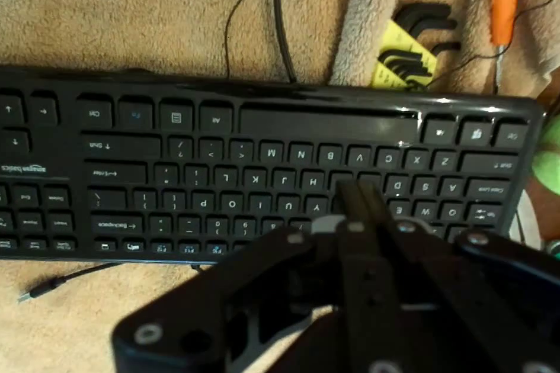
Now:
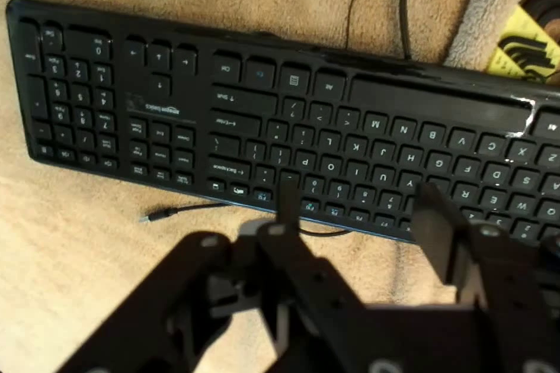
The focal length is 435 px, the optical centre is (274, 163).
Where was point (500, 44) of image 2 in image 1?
[380, 59]
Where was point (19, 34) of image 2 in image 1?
out of view
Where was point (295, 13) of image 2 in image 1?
[166, 44]
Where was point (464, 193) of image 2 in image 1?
hidden
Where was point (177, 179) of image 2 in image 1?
[56, 246]
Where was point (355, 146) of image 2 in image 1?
[255, 178]
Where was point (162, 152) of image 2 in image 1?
[31, 218]
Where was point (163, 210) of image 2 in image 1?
[48, 281]
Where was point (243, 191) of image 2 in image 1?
[138, 246]
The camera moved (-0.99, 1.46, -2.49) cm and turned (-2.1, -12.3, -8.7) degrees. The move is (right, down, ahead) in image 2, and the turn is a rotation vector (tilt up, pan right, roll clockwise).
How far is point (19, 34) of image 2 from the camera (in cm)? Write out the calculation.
Same point in image 1: out of view, so can't triangulate
Depth by eye ~ 32.0 cm
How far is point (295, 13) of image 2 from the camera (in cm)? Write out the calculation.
Same point in image 1: (166, 44)
Lens distortion: small
With the camera's turn undone = (166, 44) rotated by (2.1, 12.3, 8.7) degrees = (281, 22)
Shift in x = 281 - 295 = -14 px
Pixels from centre = 281 - 274 = 7 px
Depth = (focal length * move right - pixels from centre * move ahead) / shift = (435 * (-0.99) - 7 * (-2.49)) / (-14) = (-430.65 - (-17.43)) / (-14) = -413.22 / (-14) = 29.5 cm
